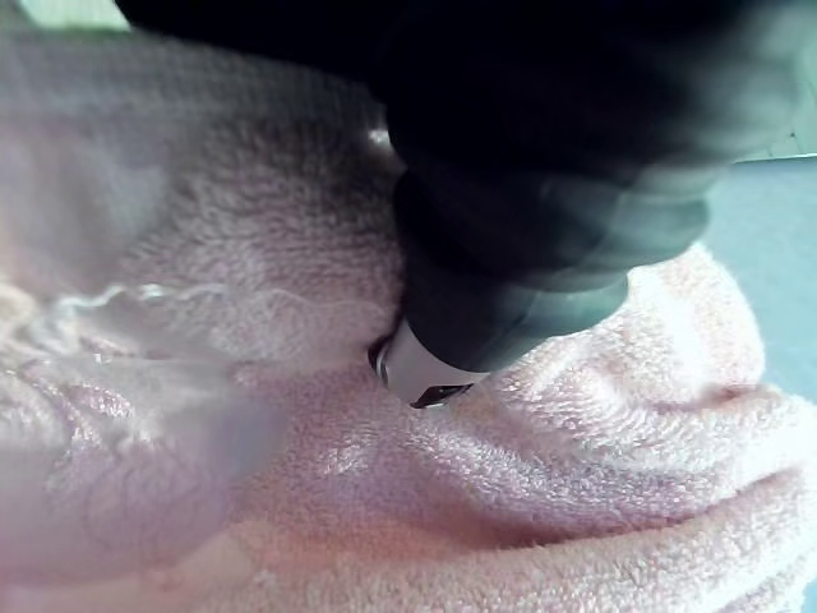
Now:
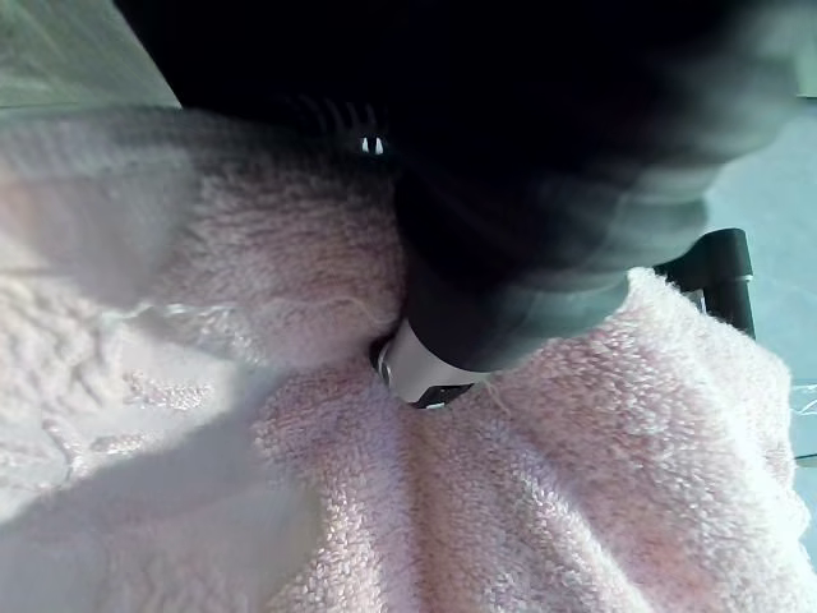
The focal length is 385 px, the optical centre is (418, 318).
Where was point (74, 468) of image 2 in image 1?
out of view
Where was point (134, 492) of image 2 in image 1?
out of view
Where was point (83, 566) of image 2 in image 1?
out of view
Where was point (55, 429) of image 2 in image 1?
out of view
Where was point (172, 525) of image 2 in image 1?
out of view
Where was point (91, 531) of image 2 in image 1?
out of view
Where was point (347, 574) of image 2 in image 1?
out of view
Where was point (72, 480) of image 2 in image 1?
out of view
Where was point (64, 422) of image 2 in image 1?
out of view
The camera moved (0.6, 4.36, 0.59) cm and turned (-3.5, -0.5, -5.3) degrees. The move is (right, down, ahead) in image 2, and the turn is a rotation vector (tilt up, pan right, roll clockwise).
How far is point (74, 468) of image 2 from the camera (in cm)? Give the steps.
In image 1: out of view, so can't triangulate
Depth by eye ≈ 10.9 cm
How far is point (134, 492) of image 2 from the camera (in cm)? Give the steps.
In image 1: out of view, so can't triangulate
Depth by eye ≈ 11.2 cm
